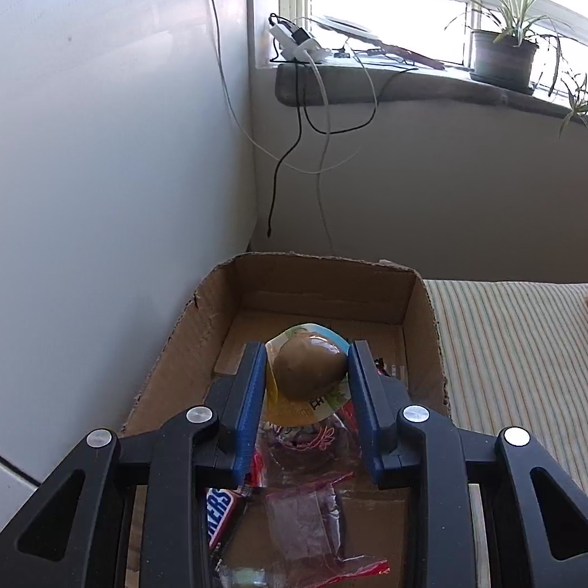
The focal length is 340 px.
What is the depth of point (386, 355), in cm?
26.9
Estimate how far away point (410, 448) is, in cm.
7.1
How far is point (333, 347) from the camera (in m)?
0.118
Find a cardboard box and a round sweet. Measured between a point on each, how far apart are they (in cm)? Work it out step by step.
Cardboard box: at (251, 296), depth: about 30.7 cm
Round sweet: at (309, 365), depth: about 11.4 cm
Difference across the image: about 5.2 cm
Depth difference = 30.7 - 11.4 = 19.3 cm
Total distance = sqrt(difference across the image^2 + depth difference^2) = sqrt(5.2^2 + 19.3^2) = 20.0 cm
